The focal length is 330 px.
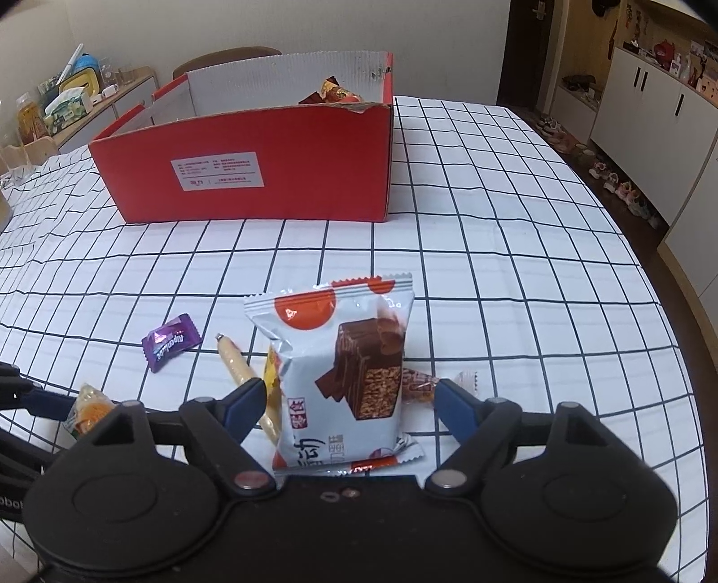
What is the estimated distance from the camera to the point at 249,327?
21.4 cm

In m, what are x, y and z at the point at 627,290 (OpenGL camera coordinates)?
(0.245, 0.014, -0.223)

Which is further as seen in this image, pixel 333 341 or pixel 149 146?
pixel 149 146

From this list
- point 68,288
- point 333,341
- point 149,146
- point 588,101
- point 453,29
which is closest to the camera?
point 333,341

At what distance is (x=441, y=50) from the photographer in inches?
33.86

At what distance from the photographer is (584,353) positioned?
0.629 feet

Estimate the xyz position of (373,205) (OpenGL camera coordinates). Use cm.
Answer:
(1.7, 8.0, -25.6)

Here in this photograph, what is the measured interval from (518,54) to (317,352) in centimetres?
304.5

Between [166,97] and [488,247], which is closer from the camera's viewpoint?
[488,247]

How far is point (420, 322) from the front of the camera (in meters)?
0.21

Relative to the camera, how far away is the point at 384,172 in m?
0.23

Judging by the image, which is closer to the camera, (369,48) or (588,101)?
(369,48)

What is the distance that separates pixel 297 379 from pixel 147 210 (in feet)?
0.85

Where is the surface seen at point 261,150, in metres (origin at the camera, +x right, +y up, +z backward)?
(-0.066, 0.114, -0.217)

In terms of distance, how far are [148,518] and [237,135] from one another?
0.768 ft

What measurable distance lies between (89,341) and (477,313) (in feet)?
0.97

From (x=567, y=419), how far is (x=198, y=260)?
0.27 meters

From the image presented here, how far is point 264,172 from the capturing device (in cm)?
23.5

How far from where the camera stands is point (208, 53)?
0.82 m

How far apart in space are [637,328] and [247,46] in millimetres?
1196

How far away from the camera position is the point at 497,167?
331mm

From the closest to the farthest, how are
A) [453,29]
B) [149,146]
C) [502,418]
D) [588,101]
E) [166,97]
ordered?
[502,418], [149,146], [166,97], [453,29], [588,101]

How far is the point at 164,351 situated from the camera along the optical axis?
0.19m
